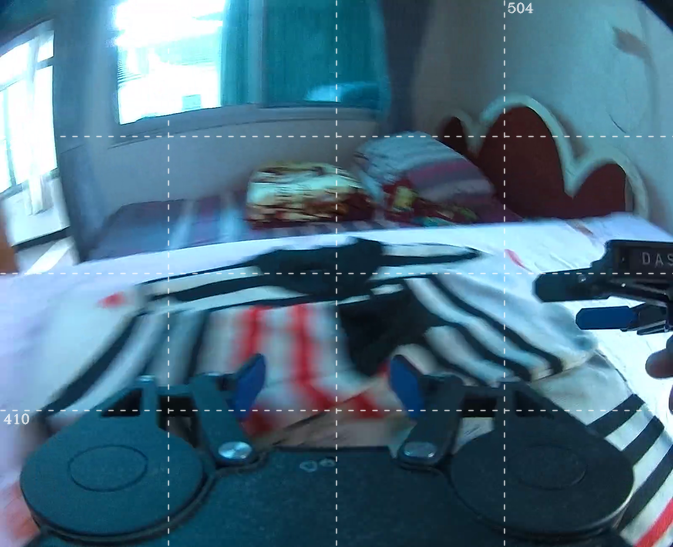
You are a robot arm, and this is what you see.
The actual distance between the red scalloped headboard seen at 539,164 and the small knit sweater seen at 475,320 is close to 1.38 m.
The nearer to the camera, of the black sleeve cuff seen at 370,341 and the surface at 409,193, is the black sleeve cuff seen at 370,341.
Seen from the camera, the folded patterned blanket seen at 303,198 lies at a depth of 1.16 m.
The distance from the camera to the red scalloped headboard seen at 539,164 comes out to 1.14 m.
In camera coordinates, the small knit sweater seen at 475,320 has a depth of 0.25 m.
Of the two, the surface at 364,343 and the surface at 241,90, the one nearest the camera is the surface at 364,343.
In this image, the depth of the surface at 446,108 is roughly 1.73 m.
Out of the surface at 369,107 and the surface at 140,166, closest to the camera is the surface at 140,166.
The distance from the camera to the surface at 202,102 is 1.54 m.
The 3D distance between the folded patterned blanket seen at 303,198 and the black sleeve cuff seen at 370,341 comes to 1.01 m.
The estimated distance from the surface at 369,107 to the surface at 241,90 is 0.82 m.
